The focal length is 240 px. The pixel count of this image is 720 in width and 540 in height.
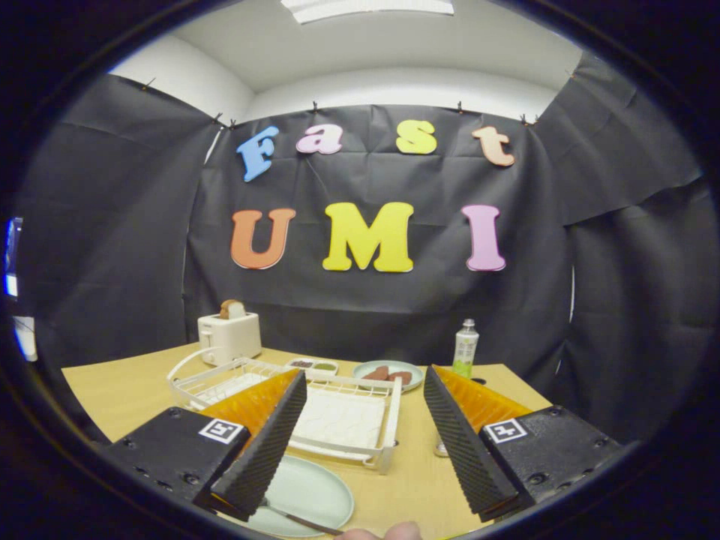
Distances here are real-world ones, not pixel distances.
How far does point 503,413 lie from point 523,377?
1070mm

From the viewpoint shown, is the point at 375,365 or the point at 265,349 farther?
the point at 265,349

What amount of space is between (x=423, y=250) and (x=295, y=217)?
0.548 m

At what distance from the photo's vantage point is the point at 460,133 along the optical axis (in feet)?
3.037

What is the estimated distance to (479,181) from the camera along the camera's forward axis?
89.4 centimetres

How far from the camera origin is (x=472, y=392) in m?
0.098

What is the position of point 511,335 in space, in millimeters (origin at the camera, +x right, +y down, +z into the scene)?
(622, 306, 815)

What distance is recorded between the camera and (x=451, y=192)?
0.913m

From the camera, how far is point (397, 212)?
3.075 ft

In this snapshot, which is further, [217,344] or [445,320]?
[445,320]

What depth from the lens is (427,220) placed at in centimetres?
92.0

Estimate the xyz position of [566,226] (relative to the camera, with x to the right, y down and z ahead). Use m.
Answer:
(0.917, -0.235, 0.760)

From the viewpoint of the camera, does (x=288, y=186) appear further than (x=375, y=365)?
Yes

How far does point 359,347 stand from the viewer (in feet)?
2.953

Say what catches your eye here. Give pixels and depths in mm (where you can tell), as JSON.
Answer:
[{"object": "small tray", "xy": [313, 366], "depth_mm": 693}, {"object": "table", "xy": [121, 390]}, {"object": "spoon", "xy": [296, 519]}, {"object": "rack", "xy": [361, 420], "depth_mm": 374}, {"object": "toaster", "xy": [229, 337], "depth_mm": 596}, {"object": "bottle", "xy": [465, 347], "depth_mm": 557}]

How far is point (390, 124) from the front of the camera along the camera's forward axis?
3.208 feet

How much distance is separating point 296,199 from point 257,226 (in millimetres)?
222

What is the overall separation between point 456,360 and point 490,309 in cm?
39.2
